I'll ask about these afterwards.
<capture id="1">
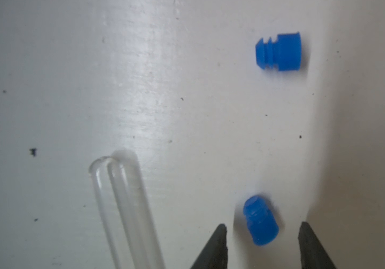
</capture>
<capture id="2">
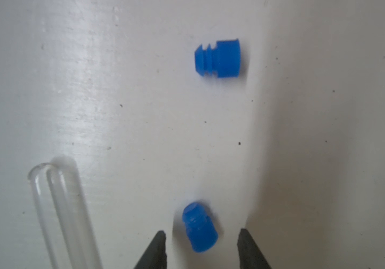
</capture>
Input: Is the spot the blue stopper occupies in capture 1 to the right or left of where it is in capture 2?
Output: right
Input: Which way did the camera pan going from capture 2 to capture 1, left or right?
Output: left
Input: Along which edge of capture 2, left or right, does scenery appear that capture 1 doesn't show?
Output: right
